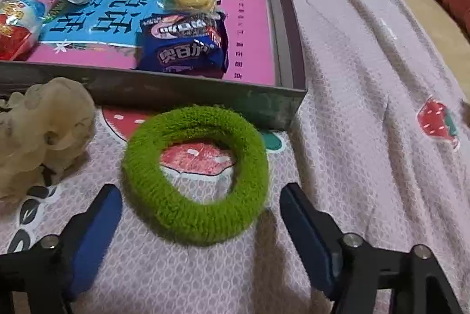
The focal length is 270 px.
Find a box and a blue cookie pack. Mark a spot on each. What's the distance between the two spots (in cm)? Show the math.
Box: pixel (270, 105), depth ≈ 15.6 cm
Blue cookie pack: pixel (179, 42), depth ≈ 16.8 cm
Difference across the image ≈ 6.9 cm
Depth difference = 16.8 − 15.6 = 1.2 cm
Distance = √(difference across the image² + depth difference²) = √(6.9² + 1.2²) = 7.0 cm
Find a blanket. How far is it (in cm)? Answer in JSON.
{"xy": [231, 307], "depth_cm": 9.5}
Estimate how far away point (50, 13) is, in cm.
24.3
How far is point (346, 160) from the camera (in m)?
0.149
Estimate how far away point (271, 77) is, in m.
0.190
